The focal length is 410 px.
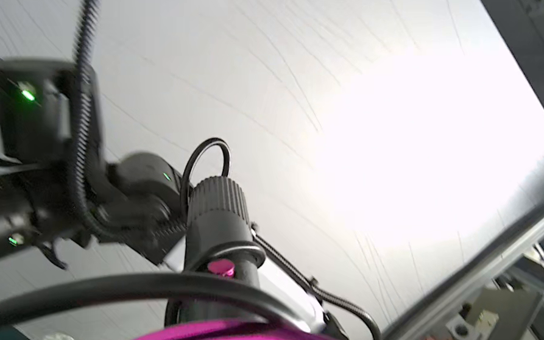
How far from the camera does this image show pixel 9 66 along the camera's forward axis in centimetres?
25.3

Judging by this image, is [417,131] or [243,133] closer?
[243,133]

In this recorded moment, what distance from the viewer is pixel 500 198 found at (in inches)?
33.08

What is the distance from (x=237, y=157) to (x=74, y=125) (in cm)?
46.5

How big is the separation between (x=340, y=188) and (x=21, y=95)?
0.602 meters

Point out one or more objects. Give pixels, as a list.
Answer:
- black cord (32, 311)

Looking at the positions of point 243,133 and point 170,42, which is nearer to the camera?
point 170,42

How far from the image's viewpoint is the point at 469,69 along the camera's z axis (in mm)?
780

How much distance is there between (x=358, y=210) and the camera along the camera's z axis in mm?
792

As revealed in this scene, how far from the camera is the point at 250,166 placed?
0.740 metres

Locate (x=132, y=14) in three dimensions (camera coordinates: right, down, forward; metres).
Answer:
(-0.223, -0.223, 0.664)

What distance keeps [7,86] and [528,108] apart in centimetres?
84.1

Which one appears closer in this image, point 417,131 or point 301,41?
point 301,41

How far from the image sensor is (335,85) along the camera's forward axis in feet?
2.435

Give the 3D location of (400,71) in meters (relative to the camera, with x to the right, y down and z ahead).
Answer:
(0.214, -0.151, 0.759)

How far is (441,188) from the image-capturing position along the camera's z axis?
2.673 ft

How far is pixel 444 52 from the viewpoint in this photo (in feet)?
2.514

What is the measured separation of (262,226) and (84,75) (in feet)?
1.730
